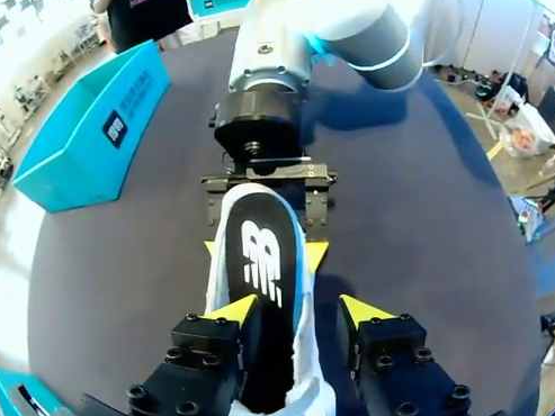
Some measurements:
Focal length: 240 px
The spot at (293, 90) is how far from the camera (inches)? Return JSON.

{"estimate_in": 8.7}

Relative to the camera, is the spot at (190, 303) farther off than the spot at (352, 147)? Return JSON.

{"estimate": false}

which one closer to camera, the spot at (221, 21) or the spot at (262, 69)? Return JSON.

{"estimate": "spot at (262, 69)"}

How far into the scene is the spot at (349, 170), counting from the camera (inches)? Return JSON.

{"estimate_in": 12.1}

What's the camera depth reading for the spot at (471, 104) (inches)? Return JSON.

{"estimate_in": 54.8}

